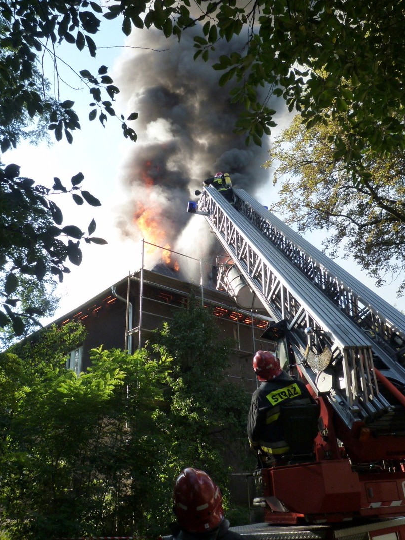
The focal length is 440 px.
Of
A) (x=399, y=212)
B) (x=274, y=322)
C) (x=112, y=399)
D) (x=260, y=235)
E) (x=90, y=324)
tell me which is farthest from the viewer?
(x=90, y=324)

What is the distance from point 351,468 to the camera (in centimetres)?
386

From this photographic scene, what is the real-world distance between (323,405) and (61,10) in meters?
4.27

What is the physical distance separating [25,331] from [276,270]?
448cm

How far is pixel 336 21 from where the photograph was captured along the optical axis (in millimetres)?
4325

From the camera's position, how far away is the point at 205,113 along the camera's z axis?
26.1m

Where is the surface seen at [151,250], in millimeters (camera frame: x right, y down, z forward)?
(-2155, -827, 18548)

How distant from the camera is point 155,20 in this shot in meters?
3.71

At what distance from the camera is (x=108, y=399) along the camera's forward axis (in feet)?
23.3

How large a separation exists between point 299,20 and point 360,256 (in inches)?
370

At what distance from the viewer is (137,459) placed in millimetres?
6990

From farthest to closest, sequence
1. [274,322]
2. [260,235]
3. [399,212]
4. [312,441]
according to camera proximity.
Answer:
[399,212] → [260,235] → [274,322] → [312,441]

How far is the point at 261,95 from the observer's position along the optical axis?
23228 millimetres

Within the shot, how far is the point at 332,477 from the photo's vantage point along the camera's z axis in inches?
145

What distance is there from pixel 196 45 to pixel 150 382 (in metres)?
5.65

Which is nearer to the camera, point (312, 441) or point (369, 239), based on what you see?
point (312, 441)

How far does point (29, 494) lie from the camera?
20.1ft

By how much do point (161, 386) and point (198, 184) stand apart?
1630 centimetres

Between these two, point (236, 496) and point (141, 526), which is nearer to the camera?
point (141, 526)

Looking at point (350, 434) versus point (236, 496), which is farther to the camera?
point (236, 496)

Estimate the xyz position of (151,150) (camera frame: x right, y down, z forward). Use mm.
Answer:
(-2916, -6773, 24894)

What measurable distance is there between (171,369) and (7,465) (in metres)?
5.24

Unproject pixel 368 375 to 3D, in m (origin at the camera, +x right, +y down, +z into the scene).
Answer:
(1.60, 1.01, 4.18)
